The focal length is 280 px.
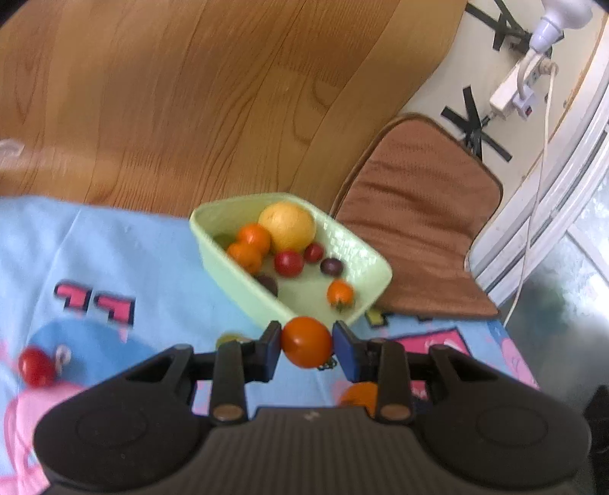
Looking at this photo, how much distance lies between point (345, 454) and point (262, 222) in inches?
10.91

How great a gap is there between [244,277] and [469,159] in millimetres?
416

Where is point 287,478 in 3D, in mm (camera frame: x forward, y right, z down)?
(38, -4, 37)

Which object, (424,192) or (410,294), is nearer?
(410,294)

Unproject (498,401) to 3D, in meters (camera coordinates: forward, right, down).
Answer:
(0.054, 0.047, 0.035)

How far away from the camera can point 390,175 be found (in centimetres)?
38.7

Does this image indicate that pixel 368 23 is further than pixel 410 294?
No

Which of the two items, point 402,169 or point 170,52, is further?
point 402,169

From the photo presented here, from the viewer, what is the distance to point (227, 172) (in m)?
0.34

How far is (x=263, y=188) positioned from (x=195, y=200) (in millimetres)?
94

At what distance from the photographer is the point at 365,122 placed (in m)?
0.33

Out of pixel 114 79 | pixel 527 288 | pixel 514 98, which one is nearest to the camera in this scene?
pixel 114 79

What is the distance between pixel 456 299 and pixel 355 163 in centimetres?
27.1

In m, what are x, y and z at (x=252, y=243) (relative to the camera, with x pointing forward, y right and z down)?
(0.278, -0.058, -0.018)

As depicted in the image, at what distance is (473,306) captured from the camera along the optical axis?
431mm

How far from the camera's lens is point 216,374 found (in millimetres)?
77

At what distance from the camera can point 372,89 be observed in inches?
11.44

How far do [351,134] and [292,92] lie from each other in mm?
102

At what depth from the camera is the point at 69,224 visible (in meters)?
0.21

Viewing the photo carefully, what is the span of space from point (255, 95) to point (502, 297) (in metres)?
0.63

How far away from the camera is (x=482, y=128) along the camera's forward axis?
381 millimetres

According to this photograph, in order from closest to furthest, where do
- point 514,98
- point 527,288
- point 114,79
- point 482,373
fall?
point 482,373 → point 114,79 → point 514,98 → point 527,288

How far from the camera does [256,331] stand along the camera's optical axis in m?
0.24
